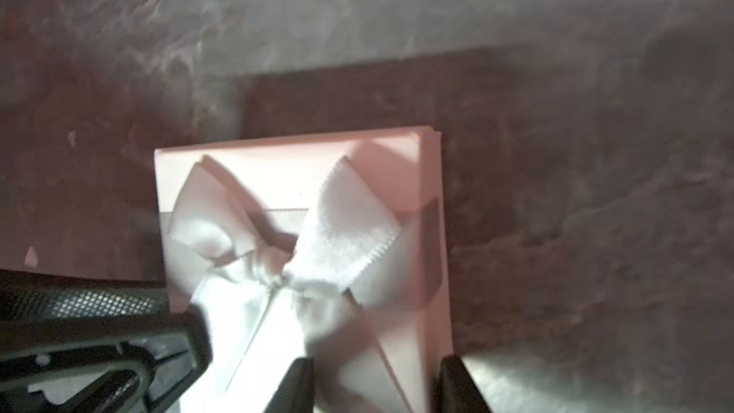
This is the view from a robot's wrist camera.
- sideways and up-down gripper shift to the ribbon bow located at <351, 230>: Left by 0 cm, up by 4 cm
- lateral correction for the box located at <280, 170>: Left
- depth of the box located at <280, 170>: 10 cm
